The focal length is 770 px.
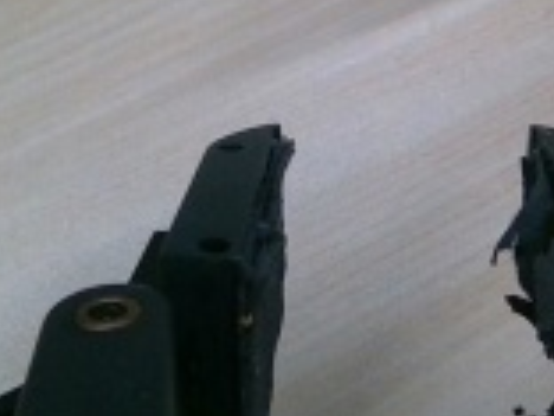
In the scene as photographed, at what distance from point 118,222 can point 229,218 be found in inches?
2.90

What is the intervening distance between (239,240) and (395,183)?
0.08 meters

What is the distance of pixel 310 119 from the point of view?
0.531 ft

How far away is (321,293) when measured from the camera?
14.4 centimetres

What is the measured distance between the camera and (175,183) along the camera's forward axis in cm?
15.4

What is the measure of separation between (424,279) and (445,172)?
0.03 meters

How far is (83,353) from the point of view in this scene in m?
0.07

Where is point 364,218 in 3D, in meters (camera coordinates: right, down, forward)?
(0.017, 0.002, 0.152)

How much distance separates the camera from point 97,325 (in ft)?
0.23

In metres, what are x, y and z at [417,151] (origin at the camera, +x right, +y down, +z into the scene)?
(0.030, -0.012, 0.159)

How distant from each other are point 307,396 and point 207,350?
6.4 centimetres

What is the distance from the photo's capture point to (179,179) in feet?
0.51

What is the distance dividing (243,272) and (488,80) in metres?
0.11

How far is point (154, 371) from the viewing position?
0.209 feet

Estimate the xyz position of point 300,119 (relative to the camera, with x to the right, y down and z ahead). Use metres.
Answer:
(0.005, -0.019, 0.162)

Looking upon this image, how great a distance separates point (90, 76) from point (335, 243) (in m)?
0.06

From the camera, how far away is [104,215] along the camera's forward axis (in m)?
0.15

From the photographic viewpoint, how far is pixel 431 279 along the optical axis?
0.15 m
